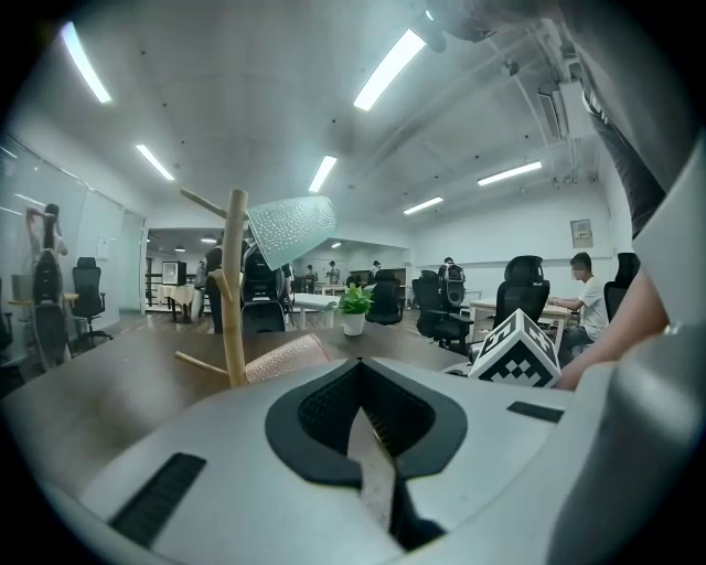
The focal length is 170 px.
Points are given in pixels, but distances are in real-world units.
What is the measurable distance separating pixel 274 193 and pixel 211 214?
1.68m

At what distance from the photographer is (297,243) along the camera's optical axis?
0.589 ft

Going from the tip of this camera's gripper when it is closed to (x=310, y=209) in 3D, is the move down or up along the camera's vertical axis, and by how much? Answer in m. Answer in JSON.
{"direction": "up", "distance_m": 0.137}

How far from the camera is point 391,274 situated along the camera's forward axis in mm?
2745

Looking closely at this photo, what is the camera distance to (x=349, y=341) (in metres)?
0.62

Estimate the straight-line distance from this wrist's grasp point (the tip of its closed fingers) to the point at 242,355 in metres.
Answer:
0.16

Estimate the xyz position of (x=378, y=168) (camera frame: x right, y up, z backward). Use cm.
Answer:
(54.6, 247.1, -330.5)

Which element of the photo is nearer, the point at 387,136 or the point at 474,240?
the point at 387,136

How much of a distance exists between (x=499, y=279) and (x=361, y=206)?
4.52 m

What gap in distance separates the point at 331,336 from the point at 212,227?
447.3 cm

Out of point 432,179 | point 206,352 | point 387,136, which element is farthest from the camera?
point 432,179

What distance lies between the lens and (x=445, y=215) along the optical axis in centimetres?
472.6

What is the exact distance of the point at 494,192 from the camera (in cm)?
324.7

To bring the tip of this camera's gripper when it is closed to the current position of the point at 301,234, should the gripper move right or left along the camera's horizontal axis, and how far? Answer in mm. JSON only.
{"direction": "left", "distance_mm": 68}

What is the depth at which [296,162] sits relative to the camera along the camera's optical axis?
3.20 metres

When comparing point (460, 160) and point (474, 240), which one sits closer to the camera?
point (460, 160)

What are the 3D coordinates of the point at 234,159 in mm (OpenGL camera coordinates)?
(-2667, 2654, -2745)

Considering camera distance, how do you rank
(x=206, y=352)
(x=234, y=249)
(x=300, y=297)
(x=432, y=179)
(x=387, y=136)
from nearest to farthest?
(x=234, y=249) → (x=206, y=352) → (x=300, y=297) → (x=387, y=136) → (x=432, y=179)

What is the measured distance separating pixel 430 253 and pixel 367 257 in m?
2.24

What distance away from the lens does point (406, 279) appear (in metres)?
5.73

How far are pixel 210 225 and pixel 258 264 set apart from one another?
3667 millimetres

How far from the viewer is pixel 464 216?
417.7 centimetres

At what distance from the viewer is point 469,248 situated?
4150mm

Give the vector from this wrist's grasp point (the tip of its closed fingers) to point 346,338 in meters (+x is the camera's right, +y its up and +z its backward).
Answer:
(-0.038, -0.187, -0.538)

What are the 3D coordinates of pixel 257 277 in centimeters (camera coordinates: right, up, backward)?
(-72.7, 0.8, -114.8)

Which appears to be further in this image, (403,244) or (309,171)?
(403,244)

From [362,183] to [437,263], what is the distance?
10.921 ft
